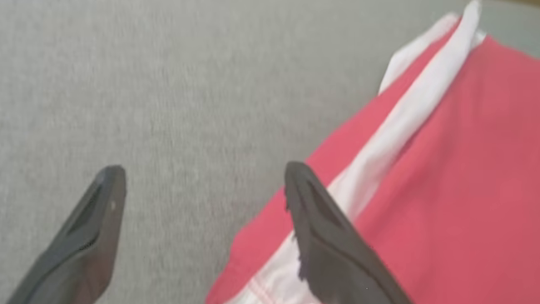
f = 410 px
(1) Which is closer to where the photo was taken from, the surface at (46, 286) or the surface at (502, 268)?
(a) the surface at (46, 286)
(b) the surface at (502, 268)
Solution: a
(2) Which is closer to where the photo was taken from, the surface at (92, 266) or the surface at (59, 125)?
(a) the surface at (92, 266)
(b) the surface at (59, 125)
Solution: a
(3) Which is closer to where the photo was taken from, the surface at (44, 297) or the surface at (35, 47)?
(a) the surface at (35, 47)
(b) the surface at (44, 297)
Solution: b
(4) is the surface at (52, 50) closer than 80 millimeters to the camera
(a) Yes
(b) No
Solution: b
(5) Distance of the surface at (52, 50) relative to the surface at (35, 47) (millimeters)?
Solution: 9 millimeters.
